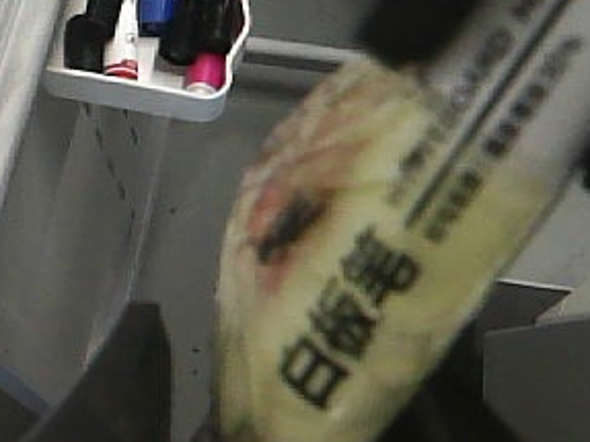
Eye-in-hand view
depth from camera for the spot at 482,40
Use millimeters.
77 millimeters
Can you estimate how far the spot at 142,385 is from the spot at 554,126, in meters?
0.04 meters
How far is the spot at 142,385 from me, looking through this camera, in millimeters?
95 millimeters
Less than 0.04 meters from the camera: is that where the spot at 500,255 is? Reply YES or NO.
NO
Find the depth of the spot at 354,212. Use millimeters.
89 millimeters
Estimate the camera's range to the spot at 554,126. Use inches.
3 inches
